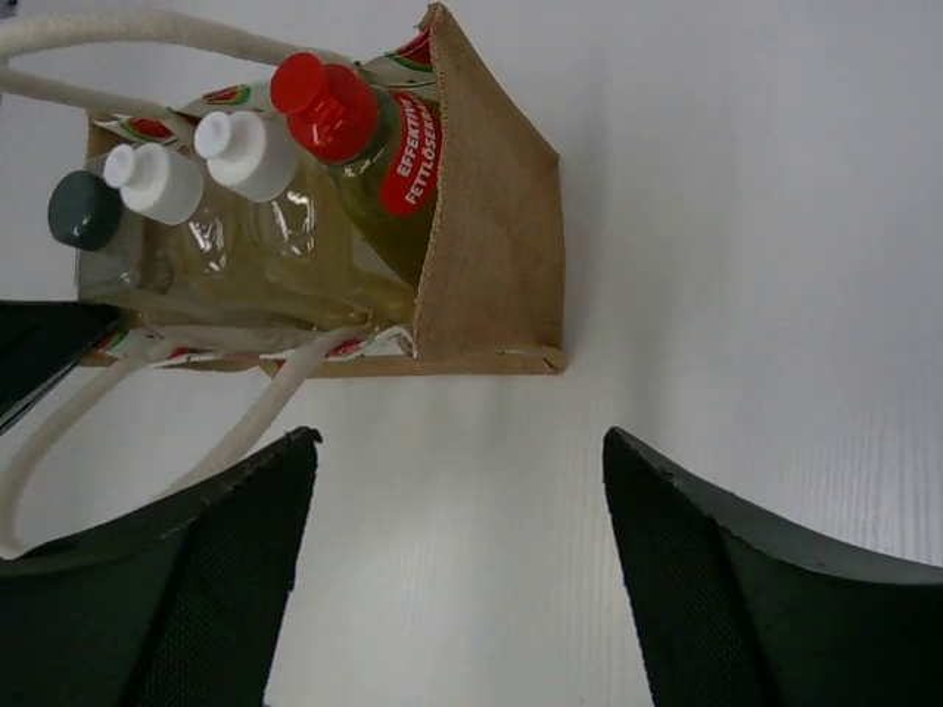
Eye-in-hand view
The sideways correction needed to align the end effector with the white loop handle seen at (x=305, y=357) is 0.06 m to the left.
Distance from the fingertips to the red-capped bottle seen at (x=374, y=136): 0.11 m.
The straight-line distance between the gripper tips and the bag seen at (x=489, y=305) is 0.12 m.
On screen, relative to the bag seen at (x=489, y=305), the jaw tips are lower.
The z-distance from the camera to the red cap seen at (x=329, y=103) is 0.18 m.
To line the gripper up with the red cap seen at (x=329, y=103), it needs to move 0.04 m to the left.
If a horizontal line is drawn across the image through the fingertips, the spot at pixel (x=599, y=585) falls below it.
